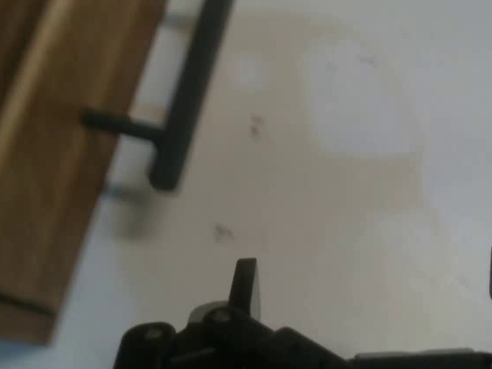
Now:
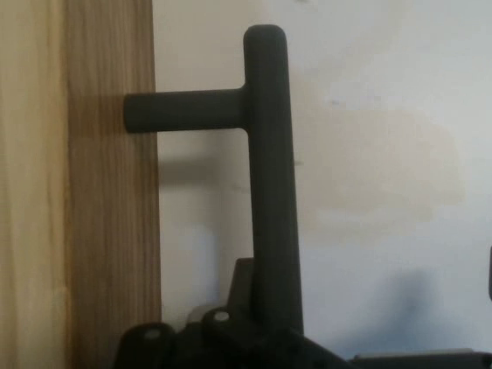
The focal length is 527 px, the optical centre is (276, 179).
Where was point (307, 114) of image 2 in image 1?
[391, 42]
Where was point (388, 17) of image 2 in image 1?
[457, 2]
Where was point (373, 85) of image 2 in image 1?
[439, 36]
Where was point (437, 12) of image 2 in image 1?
[489, 6]
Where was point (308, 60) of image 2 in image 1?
[399, 13]
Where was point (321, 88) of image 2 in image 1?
[404, 30]
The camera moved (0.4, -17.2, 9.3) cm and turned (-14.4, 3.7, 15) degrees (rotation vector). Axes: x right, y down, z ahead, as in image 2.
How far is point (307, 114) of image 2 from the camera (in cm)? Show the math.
Match in image 1: (391, 42)
Lens distortion: small
With the camera's turn undone = (391, 42) rotated by (14.4, -3.7, -15) degrees = (305, -133)
Shift in y = -133 - 114 = -247 px
Pixels from centre = -133 - 179 = -312 px
Depth = (focal length · move down - pixels from centre · move ahead) / shift = (527 · (-17.2) - (-312) · 9.3) / (-247) = (-9064.4 - (-2901.6)) / (-247) = -6162.8 / (-247) = 25.0 cm
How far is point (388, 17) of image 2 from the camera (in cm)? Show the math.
Match in image 1: (457, 2)
Lens distortion: small
With the camera's turn undone = (457, 2) rotated by (14.4, -3.7, -15) degrees = (366, -200)
Shift in y = -200 - 17 = -217 px
Pixels from centre = -200 - 179 = -379 px
Depth = (focal length · move down - pixels from centre · move ahead) / shift = (527 · (-17.2) - (-379) · 9.3) / (-217) = (-9064.4 - (-3524.7)) / (-217) = -5539.7 / (-217) = 25.5 cm
